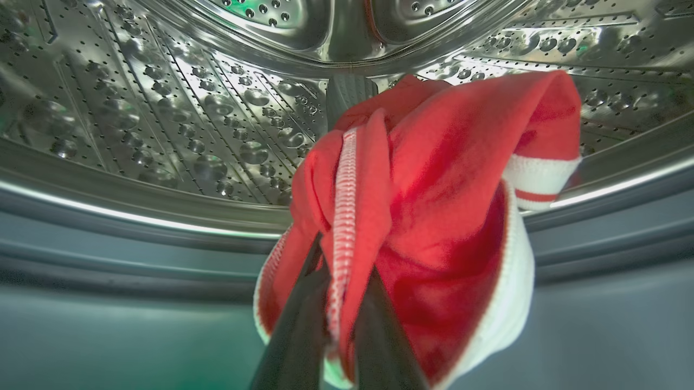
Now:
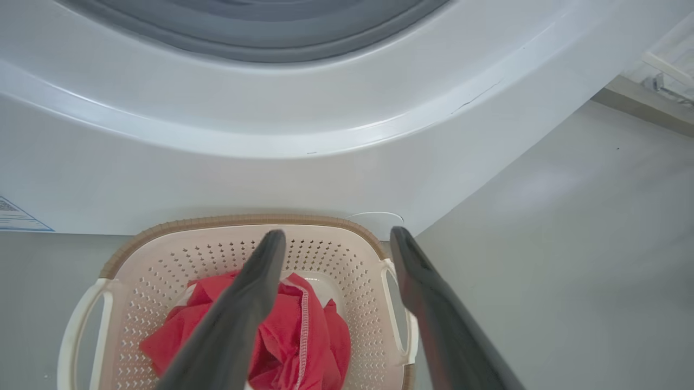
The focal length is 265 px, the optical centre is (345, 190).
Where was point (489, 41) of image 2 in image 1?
out of view
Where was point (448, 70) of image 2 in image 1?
out of view
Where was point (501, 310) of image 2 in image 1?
out of view
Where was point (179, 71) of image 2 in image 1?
out of view
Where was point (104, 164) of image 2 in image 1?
out of view
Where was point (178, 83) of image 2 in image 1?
out of view
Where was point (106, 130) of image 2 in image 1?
out of view
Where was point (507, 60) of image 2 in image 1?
out of view
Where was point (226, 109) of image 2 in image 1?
out of view
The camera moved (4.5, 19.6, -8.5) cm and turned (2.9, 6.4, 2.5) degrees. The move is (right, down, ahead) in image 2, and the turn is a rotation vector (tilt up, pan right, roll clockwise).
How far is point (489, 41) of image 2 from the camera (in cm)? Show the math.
Same point in image 1: out of view, so can't triangulate
Depth by eye ≈ 18.3 cm
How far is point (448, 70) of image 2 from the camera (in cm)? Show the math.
Same point in image 1: out of view, so can't triangulate
Depth by eye ≈ 20.1 cm
